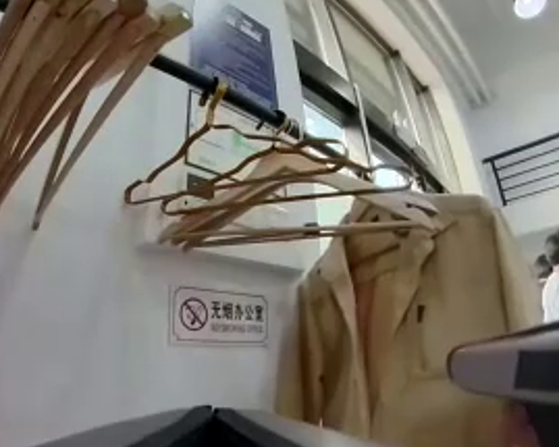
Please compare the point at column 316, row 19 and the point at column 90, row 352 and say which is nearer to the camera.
the point at column 90, row 352
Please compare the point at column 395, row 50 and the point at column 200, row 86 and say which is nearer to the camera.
the point at column 200, row 86
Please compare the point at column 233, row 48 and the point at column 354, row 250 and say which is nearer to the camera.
the point at column 354, row 250
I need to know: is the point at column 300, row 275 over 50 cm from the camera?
yes
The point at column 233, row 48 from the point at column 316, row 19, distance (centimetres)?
214.4 cm
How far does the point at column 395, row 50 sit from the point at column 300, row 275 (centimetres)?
432.2 cm
